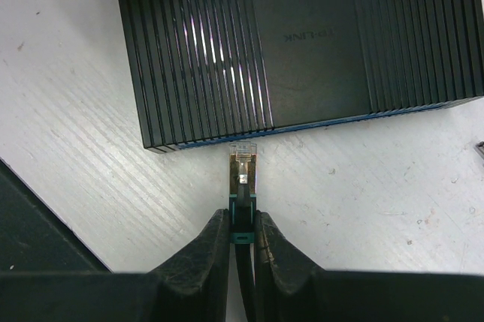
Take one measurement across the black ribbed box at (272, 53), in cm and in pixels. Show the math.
Actual size ≈ 14.1 cm
Edge pixels: (132, 76), (483, 21)
Size in pixels = √((483 - 132)² + (76 - 21)²) = 355 px
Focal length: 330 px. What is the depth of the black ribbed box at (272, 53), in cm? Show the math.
Depth = focal length × actual size / size in pixels = 330 × 14.1 / 355 = 13.1 cm
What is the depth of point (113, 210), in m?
0.150
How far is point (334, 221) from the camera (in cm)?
15.4
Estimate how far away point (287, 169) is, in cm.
15.2
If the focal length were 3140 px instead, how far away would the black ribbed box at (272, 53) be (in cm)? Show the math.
Depth = focal length × actual size / size in pixels = 3140 × 14.1 / 355 = 124.7 cm
